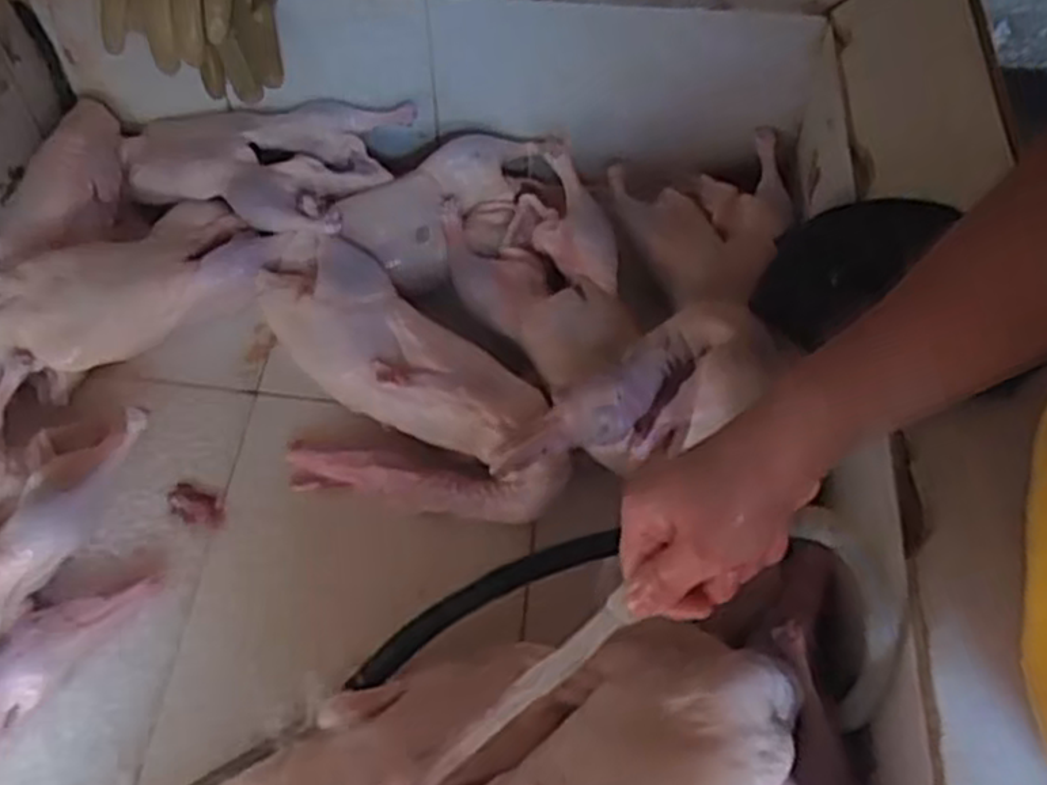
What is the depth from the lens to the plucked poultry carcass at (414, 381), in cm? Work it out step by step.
Opposite edges: (260, 284), (542, 512)
True size across the line of sight ≈ 28.8 cm
Size in pixels = √((542 − 260)² + (512 − 284)²) = 363 px
Focal length ≈ 970 px
Distance = focal length × true size / size in pixels = 970 × 28.8 / 363 = 77.0 cm
